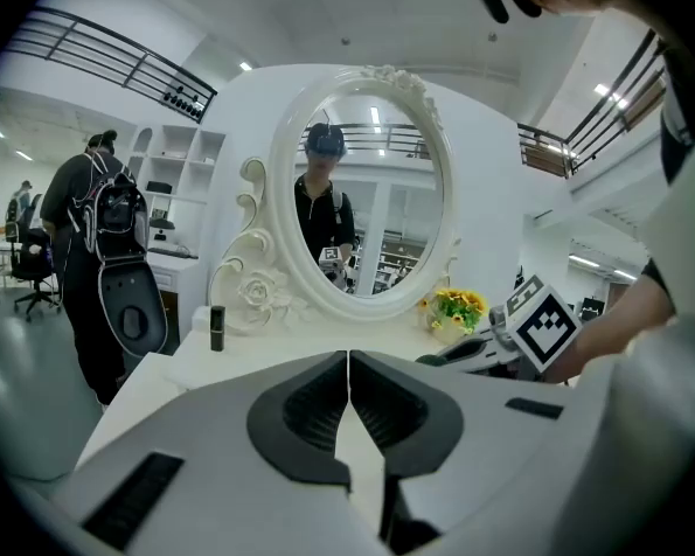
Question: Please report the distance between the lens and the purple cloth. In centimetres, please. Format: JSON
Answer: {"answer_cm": null}

